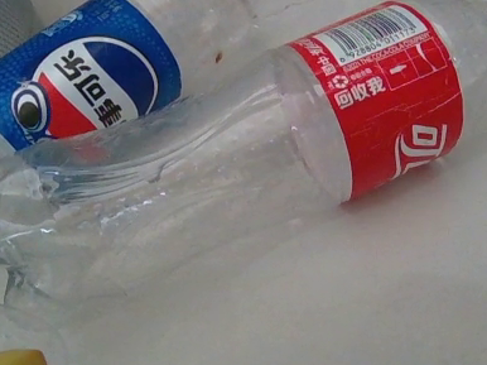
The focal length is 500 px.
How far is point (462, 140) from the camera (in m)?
0.206
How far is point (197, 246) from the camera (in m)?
0.187
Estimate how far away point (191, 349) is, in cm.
16.8
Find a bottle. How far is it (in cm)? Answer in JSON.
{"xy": [367, 99], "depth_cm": 15.6}
